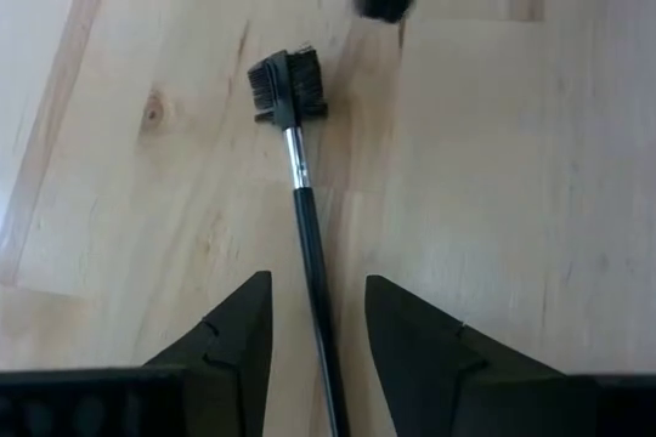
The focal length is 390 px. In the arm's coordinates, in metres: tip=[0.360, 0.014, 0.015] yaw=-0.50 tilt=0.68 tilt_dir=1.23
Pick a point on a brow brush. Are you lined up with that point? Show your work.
Brow brush: pixel (303, 182)
Going straight down, the gripper lands at: (325, 293)
Offset right in the picture ≈ -0.005 m
Offset up in the picture ≈ 0.035 m
Picture right, in the arm's axes = (cos(yaw), sin(yaw)) = (cos(-0.50), sin(-0.50)) = (0.878, -0.479)
Picture up, in the arm's axes = (-sin(yaw), cos(yaw)) = (0.479, 0.878)
Move = offset right × picture right + offset up × picture up = -0.005 × (0.878, -0.479) + 0.035 × (0.479, 0.878) = (0.012, 0.033) m
Goal = tip + move = (0.360, 0.014) + (0.012, 0.033) = (0.372, 0.047) m
Distance to move = √(0.012² + 0.033²) = 0.035 m
Lined up (within 0.02 m)? 0.035 ≥ 0.02, so no
